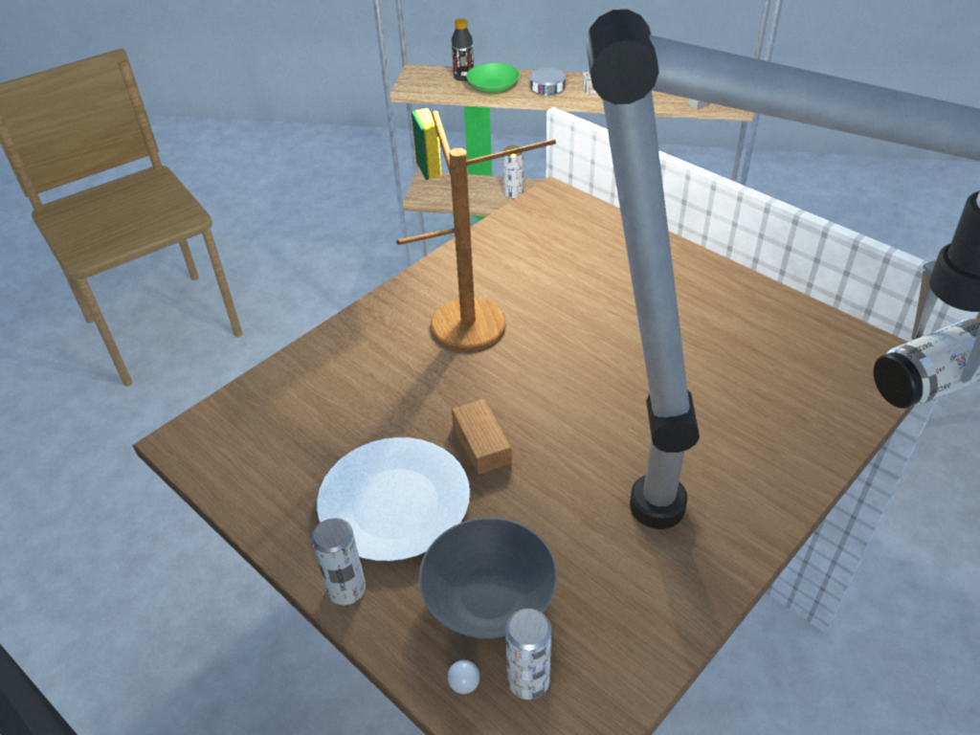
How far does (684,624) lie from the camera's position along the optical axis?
1163 millimetres

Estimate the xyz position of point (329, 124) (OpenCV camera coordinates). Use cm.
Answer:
(-71.7, -108.5, 395.1)

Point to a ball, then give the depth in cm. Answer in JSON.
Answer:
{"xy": [463, 677], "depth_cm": 108.0}

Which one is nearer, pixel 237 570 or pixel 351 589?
pixel 351 589

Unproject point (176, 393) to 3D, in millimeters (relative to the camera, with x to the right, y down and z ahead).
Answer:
(-985, 83, 2776)

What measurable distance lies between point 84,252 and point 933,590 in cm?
246.9

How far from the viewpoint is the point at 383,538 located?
4.163ft

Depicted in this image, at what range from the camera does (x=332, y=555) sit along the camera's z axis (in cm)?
111.0

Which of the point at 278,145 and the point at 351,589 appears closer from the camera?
the point at 351,589

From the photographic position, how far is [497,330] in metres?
1.56

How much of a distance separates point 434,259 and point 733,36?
222.1cm

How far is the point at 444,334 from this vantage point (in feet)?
5.12

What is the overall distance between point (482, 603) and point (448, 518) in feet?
0.47

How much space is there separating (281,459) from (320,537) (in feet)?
0.98

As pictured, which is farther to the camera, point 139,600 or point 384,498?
point 139,600

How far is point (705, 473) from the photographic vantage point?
52.77 inches

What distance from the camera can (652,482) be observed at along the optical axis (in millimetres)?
1230

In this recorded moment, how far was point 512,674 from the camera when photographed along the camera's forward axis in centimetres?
106.3
